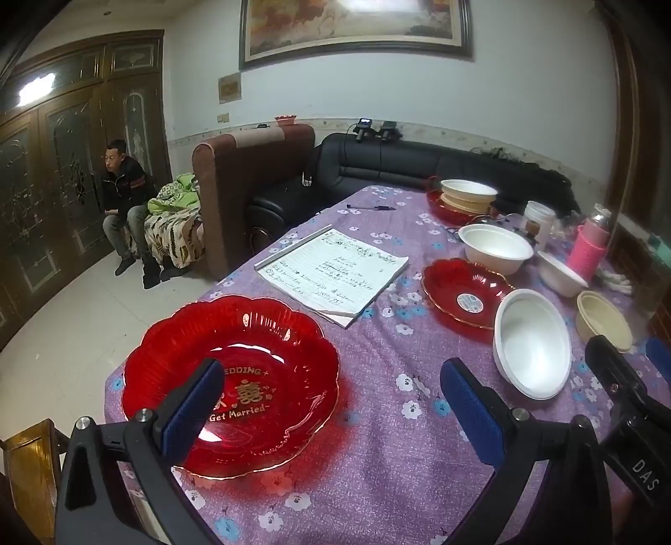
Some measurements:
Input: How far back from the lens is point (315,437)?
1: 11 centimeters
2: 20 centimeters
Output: 2
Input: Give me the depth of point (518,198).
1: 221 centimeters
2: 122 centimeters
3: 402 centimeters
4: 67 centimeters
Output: 2
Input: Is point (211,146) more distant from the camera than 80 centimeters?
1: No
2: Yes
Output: 2
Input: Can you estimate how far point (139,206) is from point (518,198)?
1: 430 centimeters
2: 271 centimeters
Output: 2
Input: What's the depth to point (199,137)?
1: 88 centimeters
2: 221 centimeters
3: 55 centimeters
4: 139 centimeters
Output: 2
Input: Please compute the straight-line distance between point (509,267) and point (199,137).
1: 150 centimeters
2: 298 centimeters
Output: 2
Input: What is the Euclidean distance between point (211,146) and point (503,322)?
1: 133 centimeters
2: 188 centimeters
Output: 1
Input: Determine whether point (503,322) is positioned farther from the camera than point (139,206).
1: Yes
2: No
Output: 2
